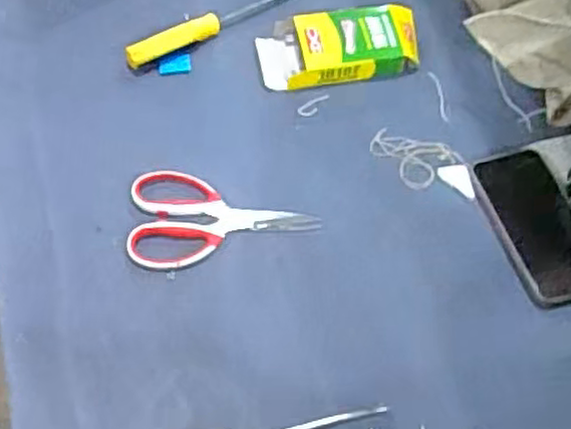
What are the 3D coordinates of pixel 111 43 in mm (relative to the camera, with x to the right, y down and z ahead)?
(-206, -203, 820)

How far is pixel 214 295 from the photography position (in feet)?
2.226

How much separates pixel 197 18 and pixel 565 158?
0.431 m

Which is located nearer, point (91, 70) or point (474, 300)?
point (474, 300)

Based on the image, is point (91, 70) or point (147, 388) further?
point (91, 70)

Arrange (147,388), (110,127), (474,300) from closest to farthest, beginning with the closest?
(147,388) < (474,300) < (110,127)

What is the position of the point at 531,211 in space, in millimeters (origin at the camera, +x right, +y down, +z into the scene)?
(278, -3, 835)

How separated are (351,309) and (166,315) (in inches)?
7.01

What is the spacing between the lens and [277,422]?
0.624 m

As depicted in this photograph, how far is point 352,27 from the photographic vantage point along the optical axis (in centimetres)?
79.7

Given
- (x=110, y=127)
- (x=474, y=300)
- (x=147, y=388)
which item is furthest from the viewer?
(x=110, y=127)

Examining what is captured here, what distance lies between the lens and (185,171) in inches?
28.69

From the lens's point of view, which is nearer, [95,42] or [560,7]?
[560,7]

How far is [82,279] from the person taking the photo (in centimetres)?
66.7

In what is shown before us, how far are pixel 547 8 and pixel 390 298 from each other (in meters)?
0.317

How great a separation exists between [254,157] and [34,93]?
0.295 m

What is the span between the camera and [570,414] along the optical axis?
634mm

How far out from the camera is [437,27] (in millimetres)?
850

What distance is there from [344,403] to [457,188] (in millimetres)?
253

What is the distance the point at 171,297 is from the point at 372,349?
19.7 centimetres

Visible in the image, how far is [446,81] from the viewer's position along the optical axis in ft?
2.653

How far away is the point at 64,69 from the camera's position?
831 mm

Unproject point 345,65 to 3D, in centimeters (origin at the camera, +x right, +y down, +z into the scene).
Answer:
(6.5, -16.2, 77.9)
